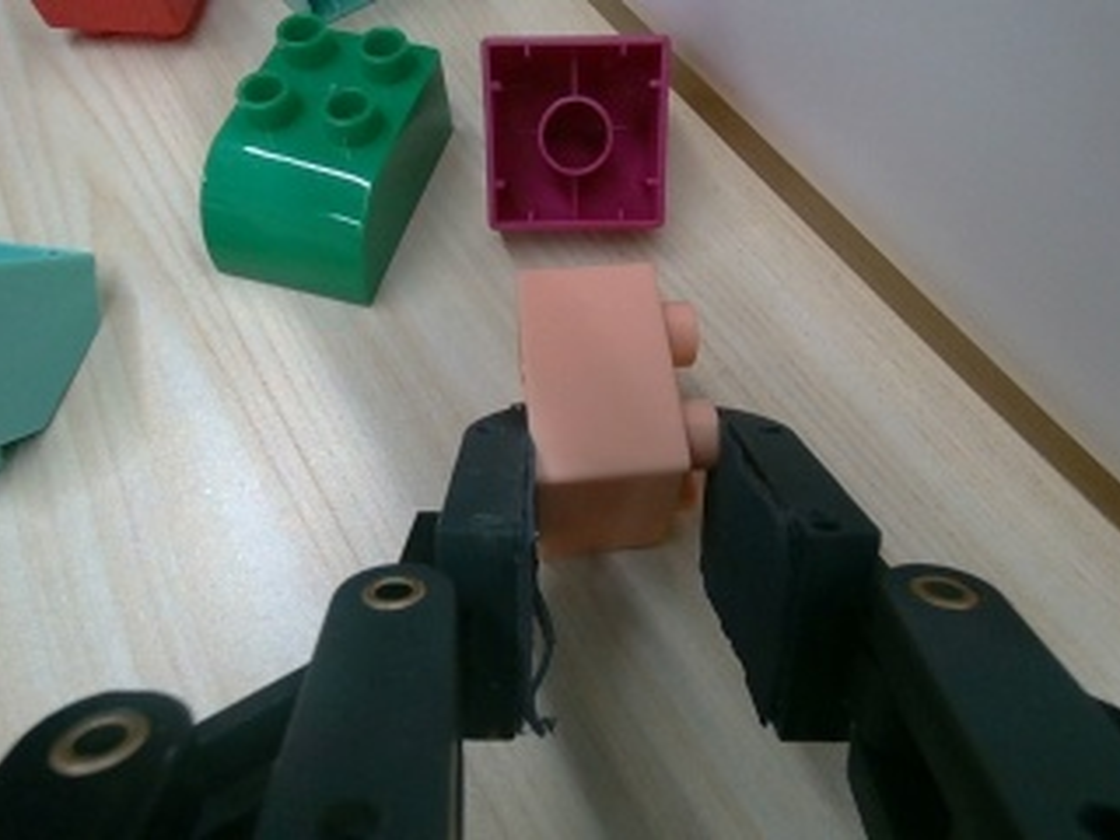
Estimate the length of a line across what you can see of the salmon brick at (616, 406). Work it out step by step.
True size: about 1.8 cm
Endpoints: (531, 413), (685, 401)
Apparent size = sqrt((685 - 531)^2 + (413 - 401)^2) = 154 px
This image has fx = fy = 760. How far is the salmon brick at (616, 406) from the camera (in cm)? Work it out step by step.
Depth = focal length * true size / apparent size = 760 * 1.8 / 154 = 8.9 cm
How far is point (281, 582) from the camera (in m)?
0.118
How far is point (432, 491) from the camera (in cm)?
12.4
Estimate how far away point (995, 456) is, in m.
0.125
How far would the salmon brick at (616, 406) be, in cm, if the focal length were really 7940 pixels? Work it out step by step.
Depth = focal length * true size / apparent size = 7940 * 1.8 / 154 = 92.8 cm
